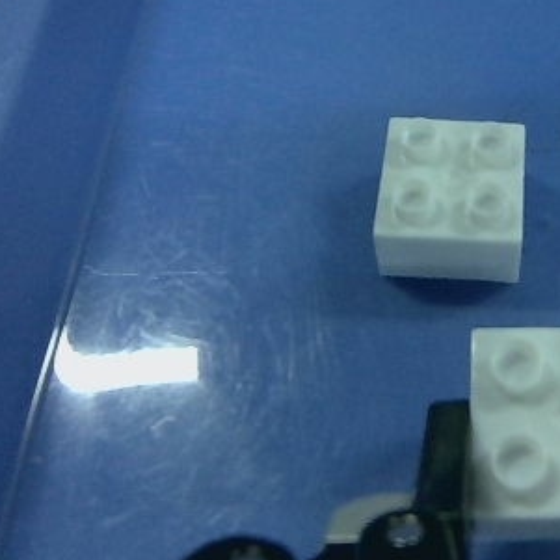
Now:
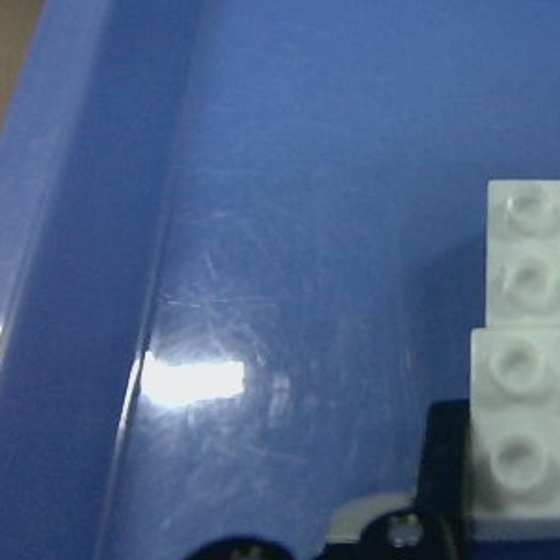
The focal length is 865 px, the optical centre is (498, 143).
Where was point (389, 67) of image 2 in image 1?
[317, 27]
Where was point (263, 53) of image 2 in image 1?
[204, 10]
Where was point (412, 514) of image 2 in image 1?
on the gripper
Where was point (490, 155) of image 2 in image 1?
[400, 105]
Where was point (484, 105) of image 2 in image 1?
[399, 62]
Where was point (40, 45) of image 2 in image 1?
out of view
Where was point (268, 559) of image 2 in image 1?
on the gripper
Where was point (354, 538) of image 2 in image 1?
on the gripper
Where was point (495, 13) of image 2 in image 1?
out of view
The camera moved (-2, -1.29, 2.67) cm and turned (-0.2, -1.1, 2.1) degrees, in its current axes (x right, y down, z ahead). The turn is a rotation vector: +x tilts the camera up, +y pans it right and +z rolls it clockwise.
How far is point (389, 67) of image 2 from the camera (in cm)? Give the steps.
In image 1: (317, 27)
Lens distortion: small
Without the rotation = (317, 27) rotated by (0.2, 1.1, -2.1) degrees = (330, 31)
Disparity in x = 330 - 389 = -59 px
Pixels from centre = 330 - 498 = -168 px
Depth = (focal length * move right - pixels from centre * move ahead) / disparity = (865 * (-2) - (-168) * 2.67) / (-59) = (-1730 - (-448.56)) / (-59) = -1281.44 / (-59) = 21.7 cm
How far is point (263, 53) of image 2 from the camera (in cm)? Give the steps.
In image 1: (204, 10)
Lens distortion: small
Without the rotation = (204, 10) rotated by (0.2, 1.1, -2.1) degrees = (218, 18)
Disparity in x = 218 - 263 = -45 px
Pixels from centre = 218 - 498 = -280 px
Depth = (focal length * move right - pixels from centre * move ahead) / disparity = (865 * (-2) - (-280) * 2.67) / (-45) = (-1730 - (-747.6)) / (-45) = -982.4 / (-45) = 21.8 cm
